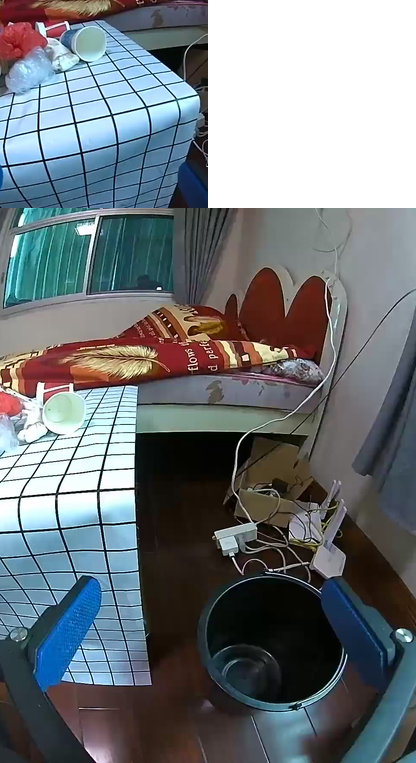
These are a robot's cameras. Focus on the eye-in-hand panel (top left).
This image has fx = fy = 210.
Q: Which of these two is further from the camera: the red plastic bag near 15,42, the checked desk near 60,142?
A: the red plastic bag
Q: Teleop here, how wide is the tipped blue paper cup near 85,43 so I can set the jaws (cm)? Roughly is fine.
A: 8 cm
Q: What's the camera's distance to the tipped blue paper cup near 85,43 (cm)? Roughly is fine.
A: 38 cm
